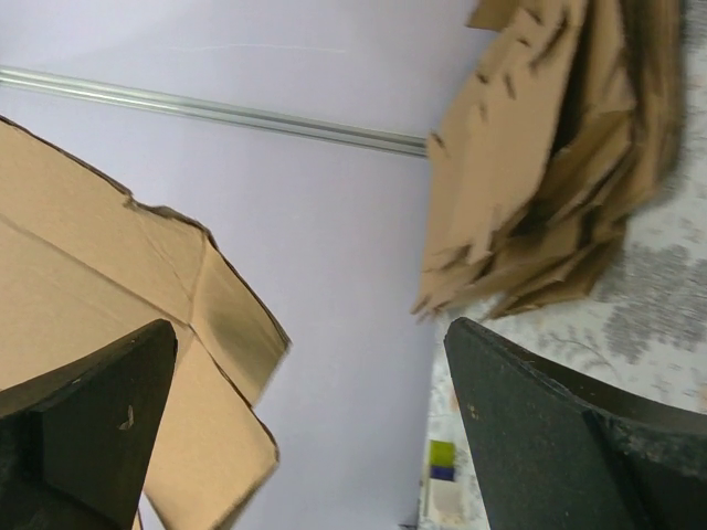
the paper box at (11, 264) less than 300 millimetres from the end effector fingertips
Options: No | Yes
Yes

